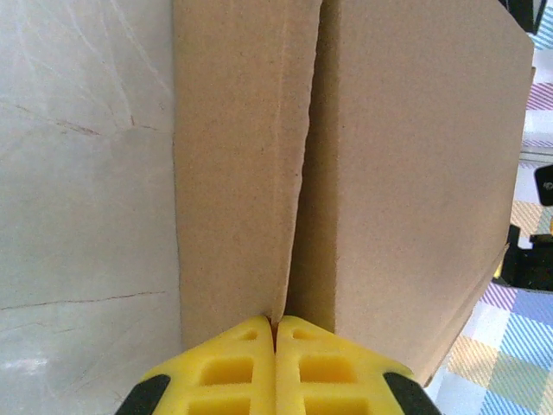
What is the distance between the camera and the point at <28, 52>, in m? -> 0.077 meters, roughly.
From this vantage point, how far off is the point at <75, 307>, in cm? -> It's 9.8 centimeters away.
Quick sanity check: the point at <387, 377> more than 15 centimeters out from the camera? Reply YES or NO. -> NO
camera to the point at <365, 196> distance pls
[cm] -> About 9.9 centimeters.
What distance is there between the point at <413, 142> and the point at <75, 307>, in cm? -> Around 12.0 centimeters, point to point.
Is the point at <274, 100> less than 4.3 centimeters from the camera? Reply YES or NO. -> NO
